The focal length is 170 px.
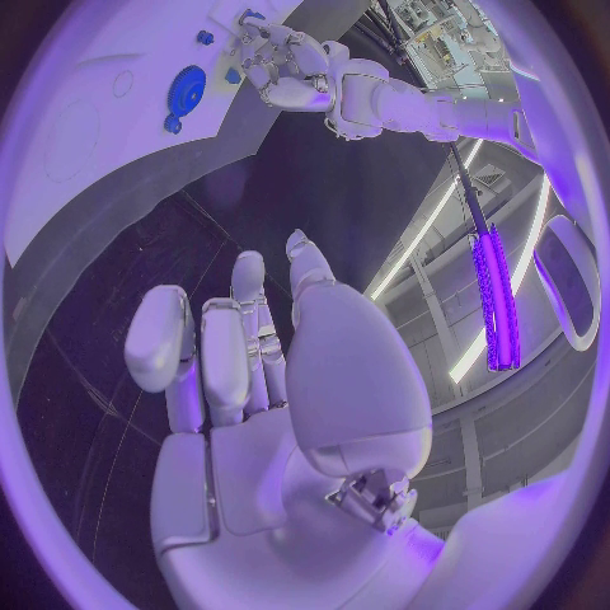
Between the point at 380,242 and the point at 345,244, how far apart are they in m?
0.337

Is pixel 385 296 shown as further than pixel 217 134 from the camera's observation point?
Yes

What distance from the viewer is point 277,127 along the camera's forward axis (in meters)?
0.760

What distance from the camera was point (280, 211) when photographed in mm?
982

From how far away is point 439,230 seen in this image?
2.760 m

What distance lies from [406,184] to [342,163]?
1.984ft

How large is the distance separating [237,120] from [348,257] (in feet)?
3.579

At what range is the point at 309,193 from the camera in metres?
0.984

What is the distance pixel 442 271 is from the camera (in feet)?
6.942

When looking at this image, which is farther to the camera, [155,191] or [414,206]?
[414,206]

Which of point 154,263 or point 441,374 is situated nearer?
point 154,263

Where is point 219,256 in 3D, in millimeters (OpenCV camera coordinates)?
(-397, -193, 787)

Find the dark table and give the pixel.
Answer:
[115, 331]

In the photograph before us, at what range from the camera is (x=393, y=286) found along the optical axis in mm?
3268

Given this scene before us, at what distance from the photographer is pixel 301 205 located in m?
1.003

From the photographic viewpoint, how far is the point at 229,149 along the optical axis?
15.92 inches

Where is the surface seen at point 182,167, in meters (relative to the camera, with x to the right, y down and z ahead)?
(-0.241, -0.227, 0.261)

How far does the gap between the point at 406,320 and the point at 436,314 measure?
2.597 feet
